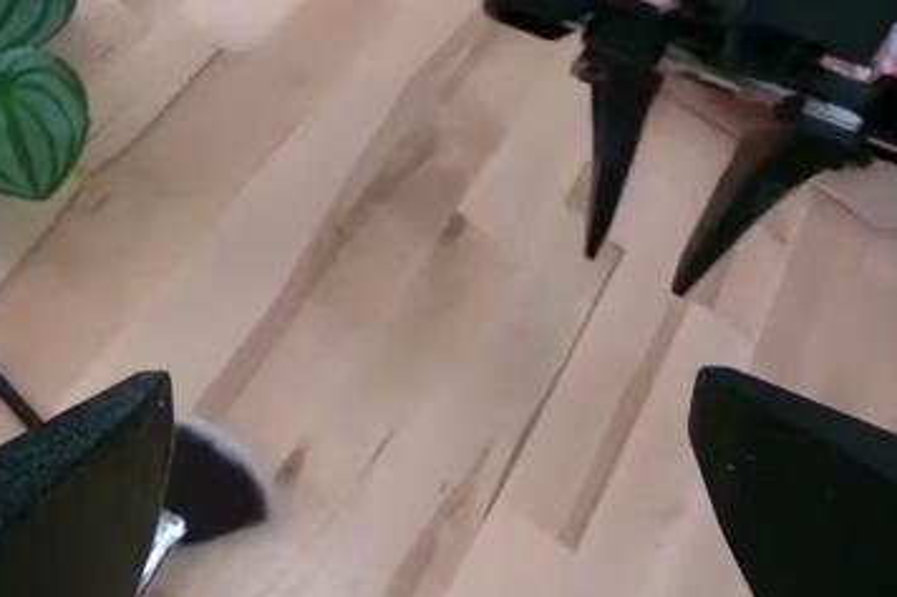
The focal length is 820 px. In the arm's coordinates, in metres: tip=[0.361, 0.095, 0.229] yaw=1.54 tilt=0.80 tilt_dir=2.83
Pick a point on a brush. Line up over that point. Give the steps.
Brush: pixel (215, 494)
Going straight down, the gripper lands at: (223, 547)
Error right in the picture ≈ -0.006 m
Error up in the picture ≈ 0.018 m
Picture right, in the arm's axes = (cos(yaw), sin(yaw)) = (cos(1.54), sin(1.54)) = (0.031, 1.000)
Picture up, in the arm's axes = (-sin(yaw), cos(yaw)) = (-1.000, 0.031)
Move = error right * picture right + error up * picture up = -0.006 * (0.031, 1.000) + 0.018 * (-1.000, 0.031) = (-0.018, -0.005) m
New position = tip + move = (0.361, 0.095) + (-0.018, -0.005) = (0.343, 0.090) m
Length of the move = sqrt((-0.018)^2 + (-0.005)^2) = 0.019 m
Already lined up (within 0.02 m)? 0.019 < 0.02, so yes
